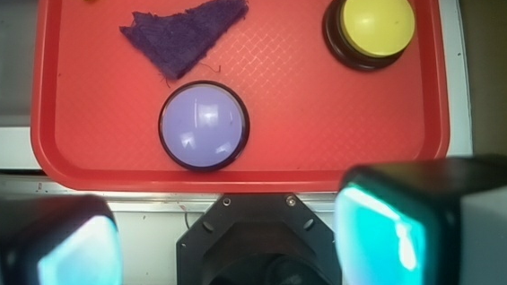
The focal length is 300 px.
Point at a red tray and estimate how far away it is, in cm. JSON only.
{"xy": [57, 138], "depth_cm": 28.5}
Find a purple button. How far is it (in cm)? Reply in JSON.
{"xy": [205, 124], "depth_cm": 25.4}
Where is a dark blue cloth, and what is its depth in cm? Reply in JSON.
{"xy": [183, 35], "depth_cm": 27.9}
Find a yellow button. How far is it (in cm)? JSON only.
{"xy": [373, 23], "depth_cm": 26.5}
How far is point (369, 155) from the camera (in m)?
0.289
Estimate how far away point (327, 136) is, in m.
0.289
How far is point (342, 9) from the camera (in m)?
0.272
